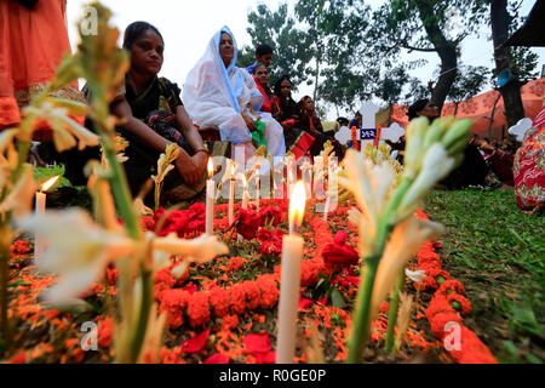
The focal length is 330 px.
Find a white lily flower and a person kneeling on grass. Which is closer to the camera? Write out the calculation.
White lily flower: pixel (99, 250), depth ≈ 20.0 cm
Person kneeling on grass: pixel (156, 121), depth ≈ 133.4 cm
Compare the depths: 20.0 < 133.4
Closer: white lily flower
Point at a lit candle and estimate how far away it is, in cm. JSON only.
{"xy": [291, 279], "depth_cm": 29.4}
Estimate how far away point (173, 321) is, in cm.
44.4
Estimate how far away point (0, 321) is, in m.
0.36
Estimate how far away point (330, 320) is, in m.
0.49
